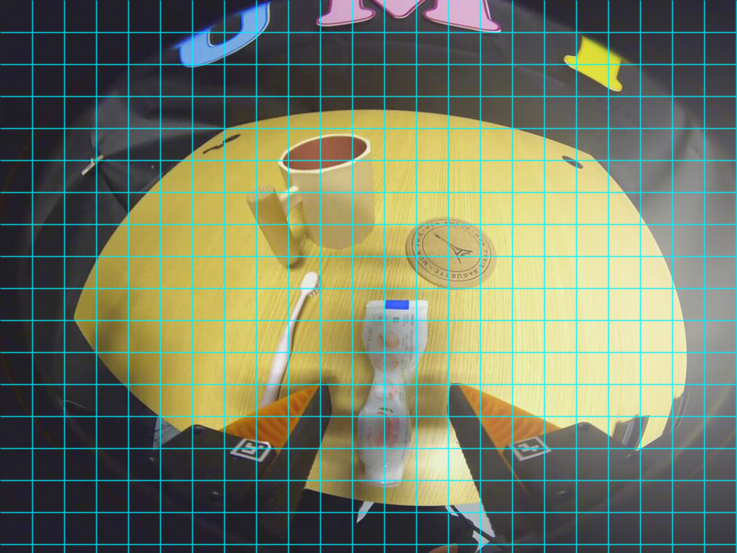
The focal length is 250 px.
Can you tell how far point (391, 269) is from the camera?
Approximately 9.4 in
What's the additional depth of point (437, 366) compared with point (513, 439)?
Approximately 4.4 in
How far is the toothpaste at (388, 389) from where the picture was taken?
Approximately 5.9 in
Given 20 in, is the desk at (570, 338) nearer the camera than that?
Yes
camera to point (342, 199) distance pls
Approximately 7.9 in
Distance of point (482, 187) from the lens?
Approximately 11.7 in
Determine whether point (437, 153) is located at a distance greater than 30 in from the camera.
No
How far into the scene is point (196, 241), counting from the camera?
Approximately 12.1 in
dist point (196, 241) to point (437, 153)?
Approximately 16.2 in
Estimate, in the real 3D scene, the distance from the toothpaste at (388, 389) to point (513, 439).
Approximately 3.7 in
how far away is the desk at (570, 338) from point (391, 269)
Approximately 7.7 in
